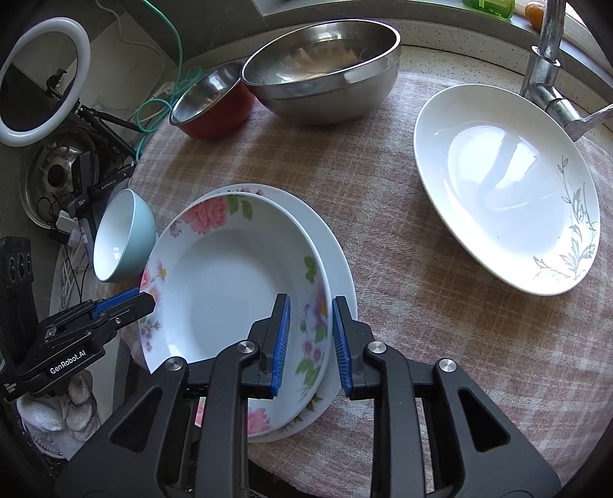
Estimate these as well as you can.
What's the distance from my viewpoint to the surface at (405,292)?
Roughly 0.14 metres.

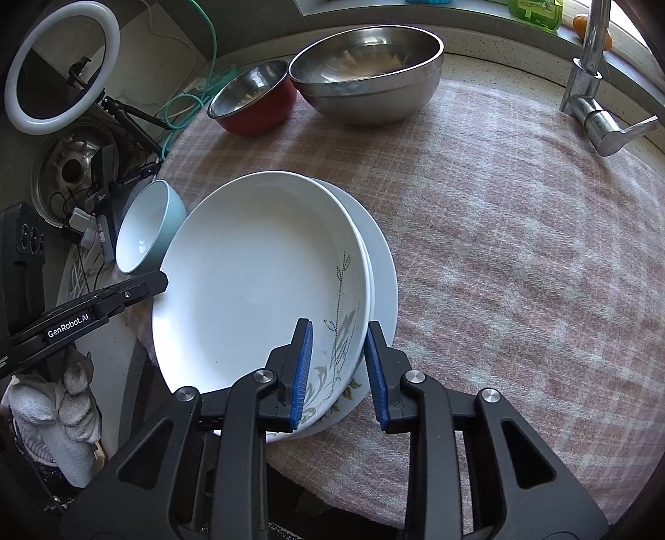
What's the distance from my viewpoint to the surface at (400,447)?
Roughly 0.14 metres.

